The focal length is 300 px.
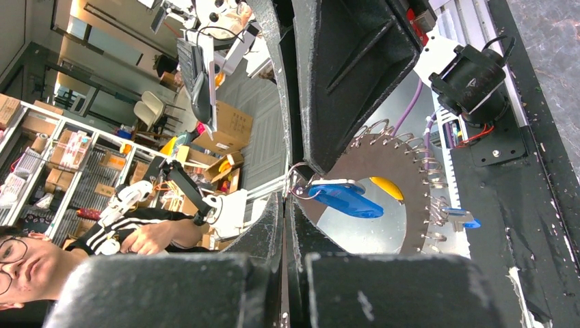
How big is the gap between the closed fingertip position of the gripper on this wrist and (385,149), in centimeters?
6.7

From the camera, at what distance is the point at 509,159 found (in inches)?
17.35

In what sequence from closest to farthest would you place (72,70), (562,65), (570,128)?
(570,128)
(562,65)
(72,70)

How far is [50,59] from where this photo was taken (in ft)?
15.222

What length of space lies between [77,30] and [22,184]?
3.227 meters

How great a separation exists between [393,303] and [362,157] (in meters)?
0.142

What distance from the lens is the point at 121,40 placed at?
4.948 meters

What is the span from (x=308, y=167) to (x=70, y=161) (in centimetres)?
352.0

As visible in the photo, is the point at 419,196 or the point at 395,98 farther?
the point at 395,98

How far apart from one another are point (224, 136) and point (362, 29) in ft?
9.660

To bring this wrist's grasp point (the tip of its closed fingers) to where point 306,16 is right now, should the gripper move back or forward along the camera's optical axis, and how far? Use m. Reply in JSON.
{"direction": "back", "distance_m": 0.023}

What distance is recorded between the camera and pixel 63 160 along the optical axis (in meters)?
2.847

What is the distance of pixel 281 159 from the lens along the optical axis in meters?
2.476

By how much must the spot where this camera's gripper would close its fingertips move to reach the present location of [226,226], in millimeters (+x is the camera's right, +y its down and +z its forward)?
(-198, 182, 800)

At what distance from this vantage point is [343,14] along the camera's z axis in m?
0.141

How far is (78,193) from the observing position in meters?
3.099

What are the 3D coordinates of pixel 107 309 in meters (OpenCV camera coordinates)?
(-0.019, 0.015, 0.031)

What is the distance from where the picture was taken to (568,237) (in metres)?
0.366

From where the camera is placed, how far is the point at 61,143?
290.0 centimetres

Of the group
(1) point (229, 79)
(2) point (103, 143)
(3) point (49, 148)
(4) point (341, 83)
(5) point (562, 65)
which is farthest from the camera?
(1) point (229, 79)

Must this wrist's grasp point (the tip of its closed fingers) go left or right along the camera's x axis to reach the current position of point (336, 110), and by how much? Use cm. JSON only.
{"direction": "right", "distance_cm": 2.4}

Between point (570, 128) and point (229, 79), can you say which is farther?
point (229, 79)

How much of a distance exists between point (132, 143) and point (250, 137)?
4.796 feet

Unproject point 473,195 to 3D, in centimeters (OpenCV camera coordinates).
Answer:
(29.4, 4.8, 46.6)

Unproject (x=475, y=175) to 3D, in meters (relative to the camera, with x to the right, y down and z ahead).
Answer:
(0.302, 0.018, 0.474)

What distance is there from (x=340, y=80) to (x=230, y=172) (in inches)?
115.38
